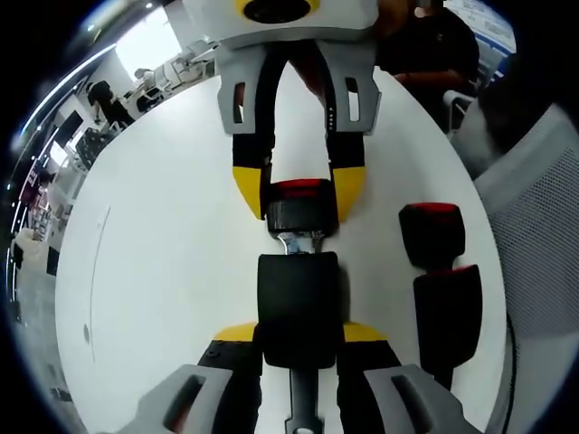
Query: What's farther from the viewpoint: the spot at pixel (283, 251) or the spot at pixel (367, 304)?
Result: the spot at pixel (283, 251)
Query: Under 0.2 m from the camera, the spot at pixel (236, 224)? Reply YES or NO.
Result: YES
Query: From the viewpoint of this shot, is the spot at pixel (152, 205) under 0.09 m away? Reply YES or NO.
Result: NO
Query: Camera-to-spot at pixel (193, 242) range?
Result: around 0.164 m
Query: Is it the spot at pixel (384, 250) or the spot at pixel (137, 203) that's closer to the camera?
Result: the spot at pixel (384, 250)
